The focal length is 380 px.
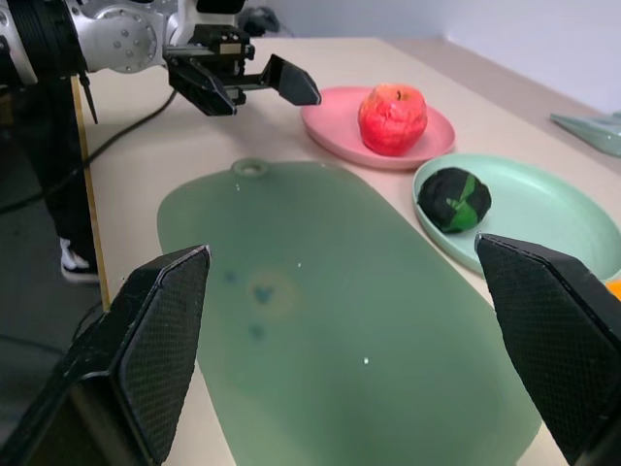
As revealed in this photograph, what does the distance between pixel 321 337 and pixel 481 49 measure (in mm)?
785

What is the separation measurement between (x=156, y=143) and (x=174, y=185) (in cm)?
7.8

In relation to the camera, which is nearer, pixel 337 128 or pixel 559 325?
pixel 559 325

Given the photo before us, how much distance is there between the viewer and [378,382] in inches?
9.26

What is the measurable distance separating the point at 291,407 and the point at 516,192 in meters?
0.337

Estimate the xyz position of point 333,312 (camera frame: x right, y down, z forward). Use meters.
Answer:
(0.020, 0.057, 0.272)

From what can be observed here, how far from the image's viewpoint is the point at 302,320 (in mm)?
264

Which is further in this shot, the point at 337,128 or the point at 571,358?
the point at 337,128

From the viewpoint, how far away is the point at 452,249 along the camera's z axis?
0.325 meters

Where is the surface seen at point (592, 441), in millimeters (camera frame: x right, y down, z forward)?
(47, 34, 62)

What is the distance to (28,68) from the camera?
29.1 cm

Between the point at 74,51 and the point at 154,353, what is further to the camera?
the point at 74,51

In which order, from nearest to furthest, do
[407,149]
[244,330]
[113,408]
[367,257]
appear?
[113,408], [244,330], [367,257], [407,149]

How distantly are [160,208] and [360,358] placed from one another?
0.208 m

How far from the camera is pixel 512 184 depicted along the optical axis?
0.420m

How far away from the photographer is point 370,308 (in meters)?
0.278

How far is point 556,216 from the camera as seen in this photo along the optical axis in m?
0.383

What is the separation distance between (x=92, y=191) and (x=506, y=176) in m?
0.423

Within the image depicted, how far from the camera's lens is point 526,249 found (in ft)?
0.266

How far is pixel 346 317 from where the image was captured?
0.885 feet

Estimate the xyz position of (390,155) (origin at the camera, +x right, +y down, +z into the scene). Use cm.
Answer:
(9.6, -8.6, 43.4)

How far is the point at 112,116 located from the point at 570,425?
1.576ft

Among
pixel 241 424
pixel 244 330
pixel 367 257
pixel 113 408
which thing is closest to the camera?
pixel 113 408
